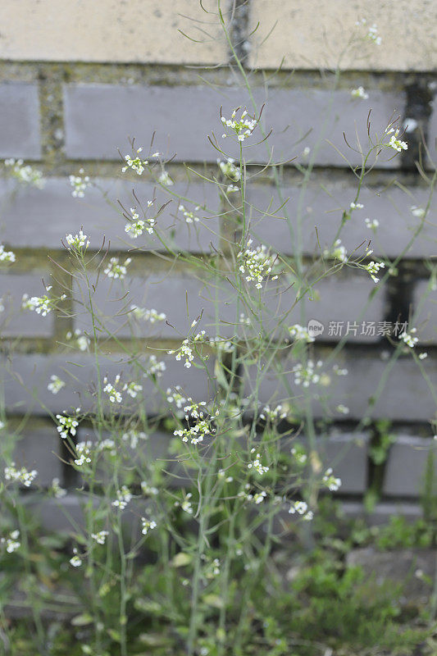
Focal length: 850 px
In camera coordinates, the flower cluster at (256, 263) has a depth of 41.2 cm.
The direct distance between the flower cluster at (256, 263) and the gray brick at (202, 118) works out to 17.3 cm.
From the look of it, the gray brick at (202, 118) is 54.7 cm from the camera.
The photo places point (61, 87) at a depth of 54.9 cm.
In this image, the depth of point (198, 387) is roughly 58.1 cm.
The camera's distance to point (434, 124) comes out to 55.2 cm.
